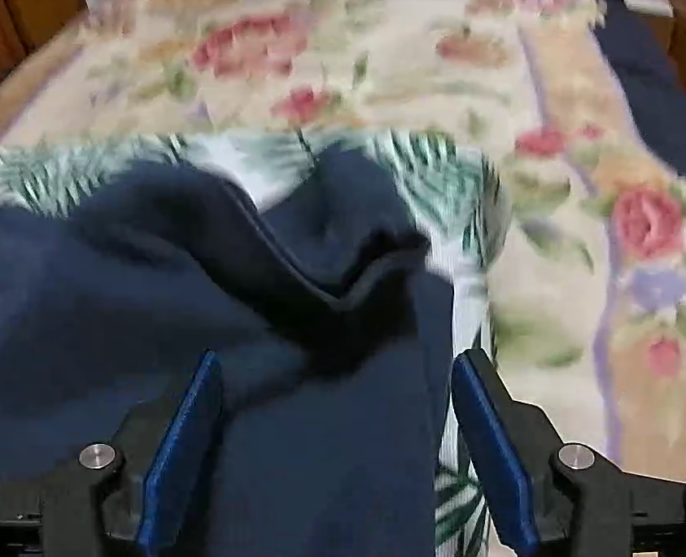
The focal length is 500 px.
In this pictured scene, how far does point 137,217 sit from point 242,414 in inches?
2.73

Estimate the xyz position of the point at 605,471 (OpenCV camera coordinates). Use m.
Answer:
(0.043, 0.033, 0.071)

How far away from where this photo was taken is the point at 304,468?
0.393 ft

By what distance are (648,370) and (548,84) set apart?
0.516 m

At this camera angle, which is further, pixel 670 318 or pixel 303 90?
pixel 303 90

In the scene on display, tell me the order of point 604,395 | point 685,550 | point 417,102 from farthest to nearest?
point 417,102
point 604,395
point 685,550

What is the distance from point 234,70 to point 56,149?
0.636m

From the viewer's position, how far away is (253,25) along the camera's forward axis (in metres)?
0.976

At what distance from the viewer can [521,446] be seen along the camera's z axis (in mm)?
82

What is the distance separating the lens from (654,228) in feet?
1.725

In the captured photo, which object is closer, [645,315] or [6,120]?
[645,315]

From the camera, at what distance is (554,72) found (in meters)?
0.759

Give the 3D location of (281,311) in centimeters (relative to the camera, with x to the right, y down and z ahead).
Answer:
(-1.8, 1.0, 14.7)

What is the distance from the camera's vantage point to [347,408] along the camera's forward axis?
0.438 feet

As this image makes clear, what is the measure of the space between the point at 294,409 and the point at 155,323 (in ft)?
0.157

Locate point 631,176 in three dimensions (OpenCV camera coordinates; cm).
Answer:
(38.1, -12.6, 57.9)

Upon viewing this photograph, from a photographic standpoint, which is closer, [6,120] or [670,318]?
[670,318]

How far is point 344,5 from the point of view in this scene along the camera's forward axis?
38.83 inches

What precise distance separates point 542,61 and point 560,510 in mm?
888

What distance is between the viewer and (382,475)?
0.120 m

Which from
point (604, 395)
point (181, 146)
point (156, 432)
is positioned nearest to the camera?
point (156, 432)

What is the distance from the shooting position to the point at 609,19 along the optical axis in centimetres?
89.0

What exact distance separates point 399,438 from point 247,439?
0.039 m
